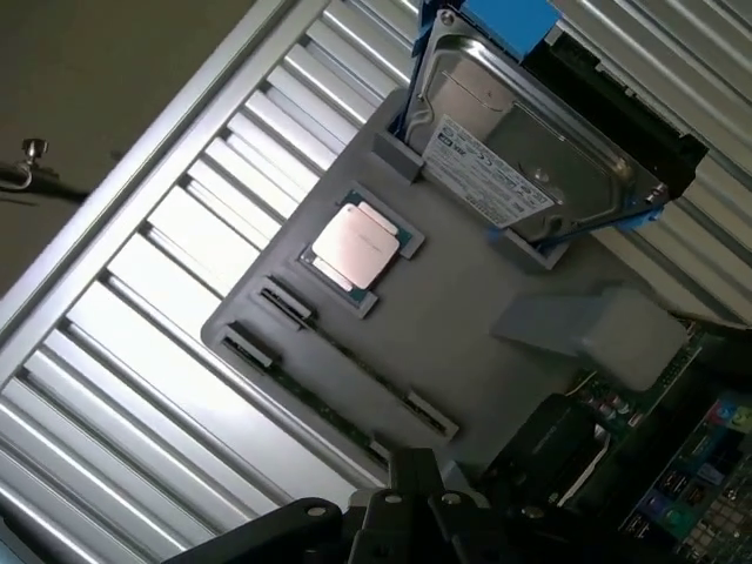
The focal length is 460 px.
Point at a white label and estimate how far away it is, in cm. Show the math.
Pixel: (458, 159)
Edge pixels: (431, 138), (528, 216)
Size in the image = sqrt((528 - 431)^2 + (216 - 138)^2) = 124 px
Real size ≈ 6.1 cm
Distance = focal length * real size / size in the image = 460 * 6.1 / 124 = 22.6 cm
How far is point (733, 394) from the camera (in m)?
0.282
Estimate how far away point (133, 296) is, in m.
0.296
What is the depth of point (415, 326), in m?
0.293
